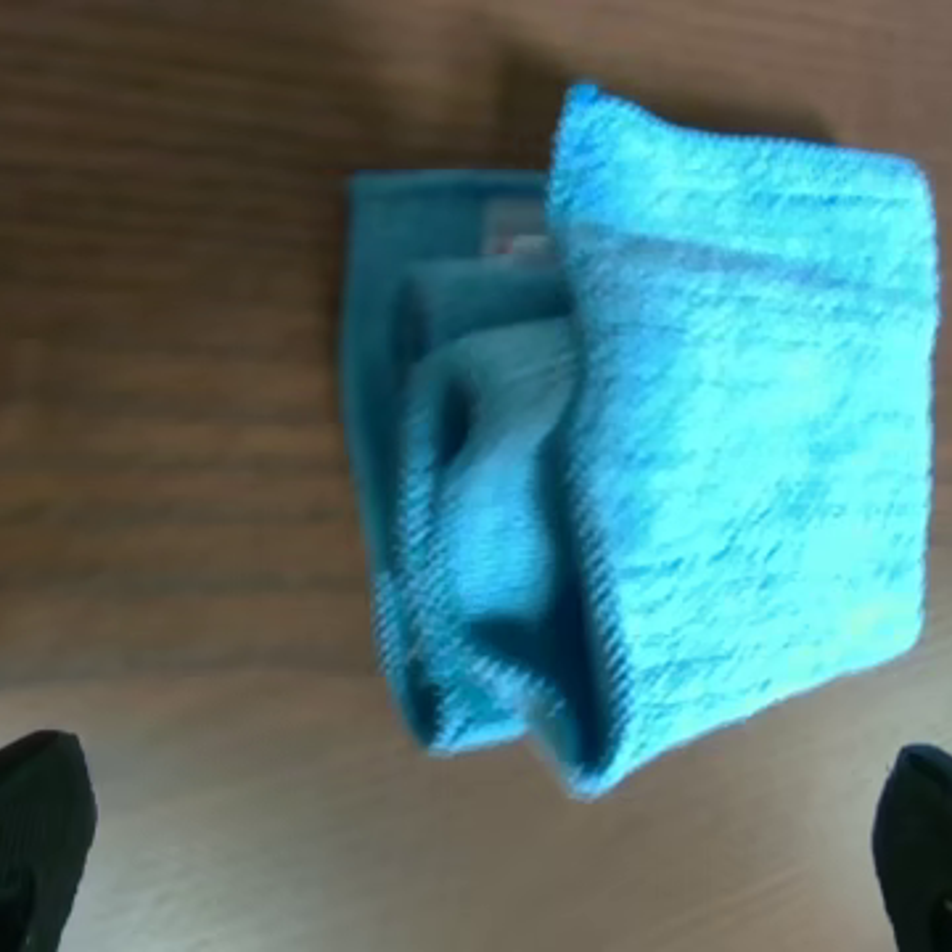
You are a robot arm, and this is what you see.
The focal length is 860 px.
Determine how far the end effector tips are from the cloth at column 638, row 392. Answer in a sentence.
Right now, the cloth at column 638, row 392 is 3.3 inches from the gripper tips.
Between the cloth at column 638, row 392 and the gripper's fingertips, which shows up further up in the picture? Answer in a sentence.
In the picture, the cloth at column 638, row 392 appears further up.
